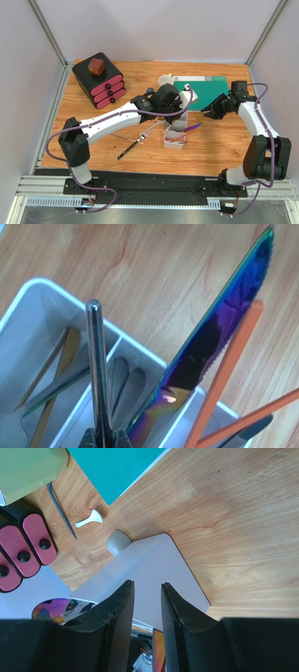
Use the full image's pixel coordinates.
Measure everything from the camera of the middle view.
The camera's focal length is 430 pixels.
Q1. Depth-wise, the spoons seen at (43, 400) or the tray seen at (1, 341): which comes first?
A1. The tray.

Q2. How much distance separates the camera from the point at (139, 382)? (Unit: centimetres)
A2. 30.7 centimetres.

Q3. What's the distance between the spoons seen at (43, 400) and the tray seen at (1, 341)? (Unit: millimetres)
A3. 65 millimetres.

